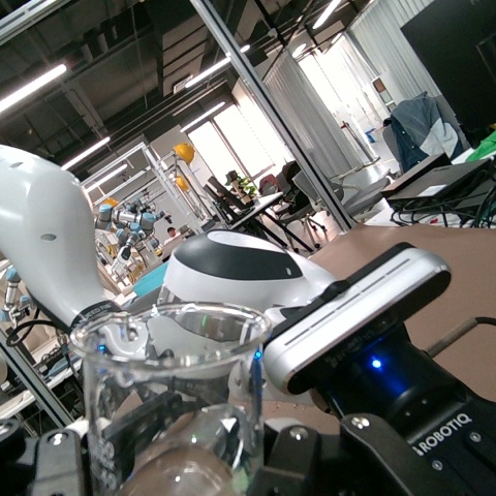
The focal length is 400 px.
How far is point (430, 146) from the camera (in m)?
2.35
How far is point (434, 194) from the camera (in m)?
1.05
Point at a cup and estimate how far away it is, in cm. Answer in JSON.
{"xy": [174, 382], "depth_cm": 9.1}
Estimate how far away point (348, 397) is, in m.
0.23
